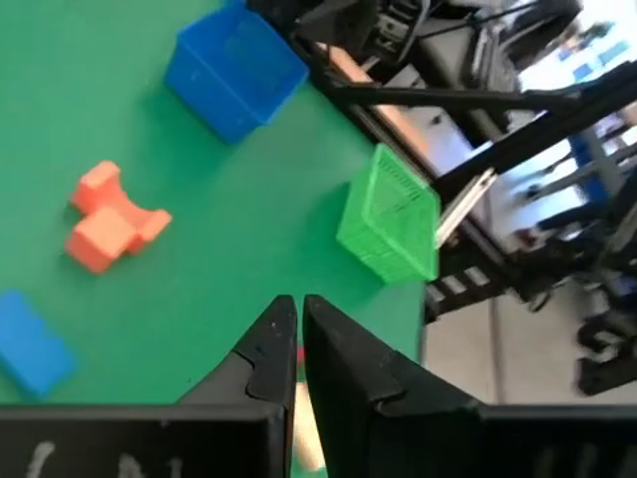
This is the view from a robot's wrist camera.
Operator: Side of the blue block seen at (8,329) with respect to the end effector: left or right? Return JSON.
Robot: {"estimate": "left"}
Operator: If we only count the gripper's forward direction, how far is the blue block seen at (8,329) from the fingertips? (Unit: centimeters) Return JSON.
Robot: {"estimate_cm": 10.1}
